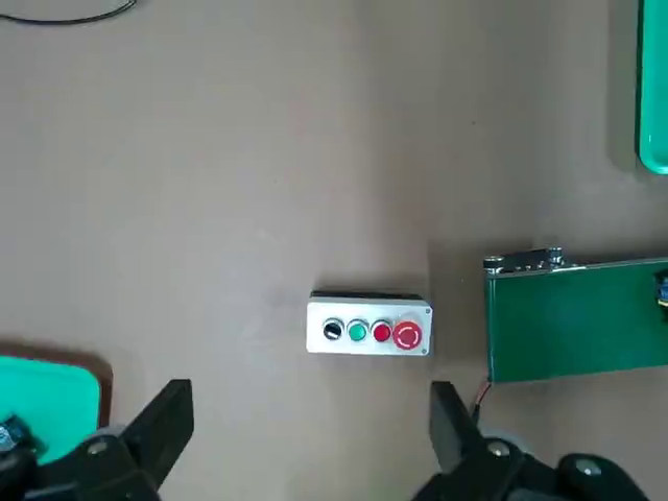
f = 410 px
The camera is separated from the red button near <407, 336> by 0.534 m.
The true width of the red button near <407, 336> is 0.037 m.
